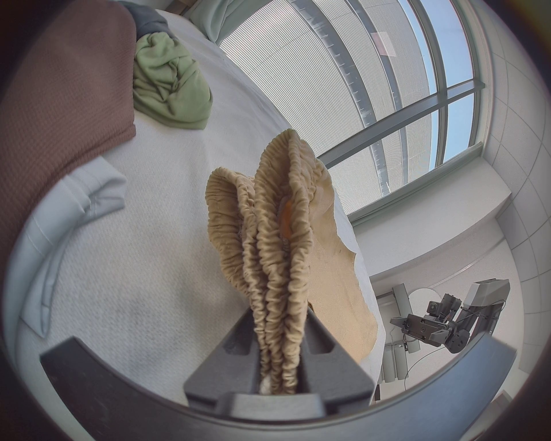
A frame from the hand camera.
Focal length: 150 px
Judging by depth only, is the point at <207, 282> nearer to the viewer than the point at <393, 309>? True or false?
true
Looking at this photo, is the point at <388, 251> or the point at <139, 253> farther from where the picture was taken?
the point at <388, 251>
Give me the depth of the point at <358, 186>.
1597 millimeters
